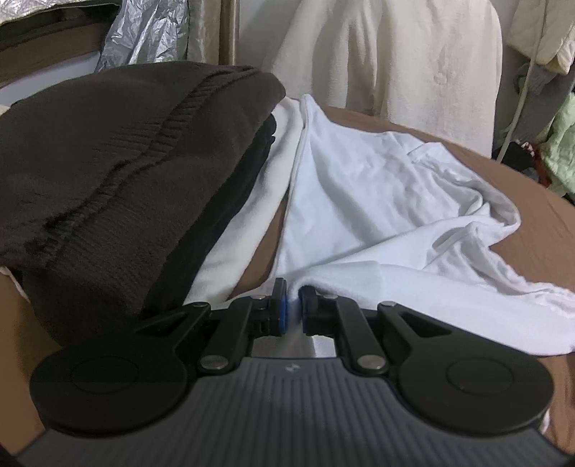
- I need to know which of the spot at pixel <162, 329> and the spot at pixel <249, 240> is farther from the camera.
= spot at pixel <249, 240>
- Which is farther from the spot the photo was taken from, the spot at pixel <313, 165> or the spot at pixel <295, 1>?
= spot at pixel <295, 1>
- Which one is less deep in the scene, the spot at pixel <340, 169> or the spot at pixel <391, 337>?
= spot at pixel <391, 337>
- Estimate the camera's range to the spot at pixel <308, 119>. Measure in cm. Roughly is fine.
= 43
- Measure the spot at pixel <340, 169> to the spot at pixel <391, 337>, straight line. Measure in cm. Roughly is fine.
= 34
